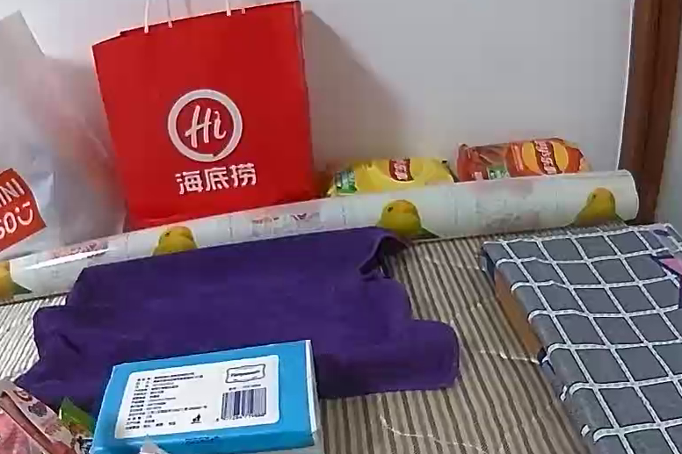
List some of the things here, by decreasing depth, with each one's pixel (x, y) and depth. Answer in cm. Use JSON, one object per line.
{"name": "red snack packet", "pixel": [548, 155], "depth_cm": 68.6}
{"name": "yellow chip bag", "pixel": [369, 176], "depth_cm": 65.0}
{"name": "purple towel", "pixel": [333, 291], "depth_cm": 53.4}

